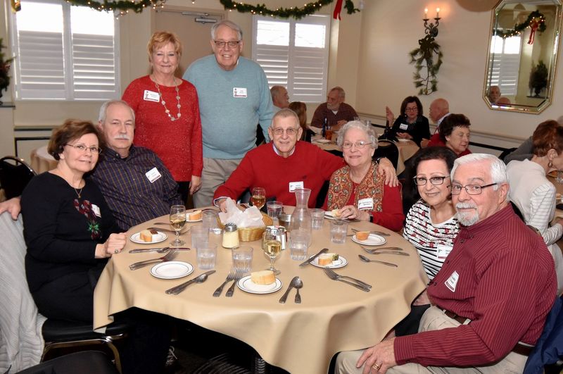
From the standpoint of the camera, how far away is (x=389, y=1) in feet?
28.8

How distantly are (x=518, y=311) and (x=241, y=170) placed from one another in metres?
2.12

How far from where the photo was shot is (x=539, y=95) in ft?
20.2

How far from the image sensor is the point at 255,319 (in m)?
1.71

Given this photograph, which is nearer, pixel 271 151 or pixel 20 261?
pixel 20 261

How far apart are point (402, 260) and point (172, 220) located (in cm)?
110

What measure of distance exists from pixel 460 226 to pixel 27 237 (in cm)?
199

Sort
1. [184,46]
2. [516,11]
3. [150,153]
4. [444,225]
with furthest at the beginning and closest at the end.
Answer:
1. [184,46]
2. [516,11]
3. [150,153]
4. [444,225]

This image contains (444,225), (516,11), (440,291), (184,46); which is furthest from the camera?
(184,46)

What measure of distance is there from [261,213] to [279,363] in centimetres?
102

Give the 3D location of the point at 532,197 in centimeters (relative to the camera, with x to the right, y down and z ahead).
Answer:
(160, 7, 304)

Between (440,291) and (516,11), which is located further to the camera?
(516,11)

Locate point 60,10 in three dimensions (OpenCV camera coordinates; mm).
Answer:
(-3364, -2685, 7246)

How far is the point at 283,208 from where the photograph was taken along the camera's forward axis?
3047 millimetres

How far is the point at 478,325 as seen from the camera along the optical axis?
65.2 inches

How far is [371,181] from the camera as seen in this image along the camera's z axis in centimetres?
299

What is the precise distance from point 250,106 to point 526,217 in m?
2.17

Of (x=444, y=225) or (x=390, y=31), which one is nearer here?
(x=444, y=225)

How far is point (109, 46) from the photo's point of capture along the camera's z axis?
7613mm

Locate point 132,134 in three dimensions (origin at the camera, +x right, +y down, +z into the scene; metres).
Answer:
(-0.92, -0.33, 2.96)

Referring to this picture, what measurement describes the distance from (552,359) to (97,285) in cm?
184

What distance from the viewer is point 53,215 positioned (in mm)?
2291

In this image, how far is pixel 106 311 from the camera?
2.15 metres
